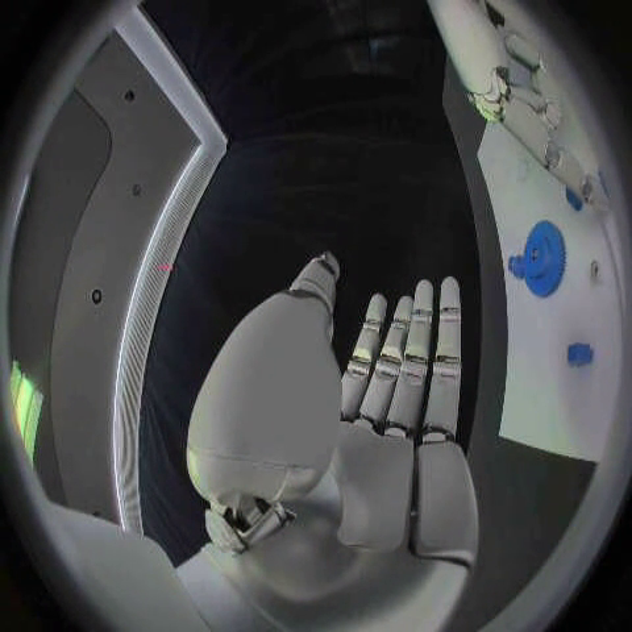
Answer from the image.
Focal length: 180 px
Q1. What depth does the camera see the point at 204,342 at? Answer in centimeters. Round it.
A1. The point at 204,342 sits about 48 centimeters away.

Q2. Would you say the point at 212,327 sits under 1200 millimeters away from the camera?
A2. yep

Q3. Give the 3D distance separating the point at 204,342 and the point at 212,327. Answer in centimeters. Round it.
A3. Straight line: 5 centimeters.

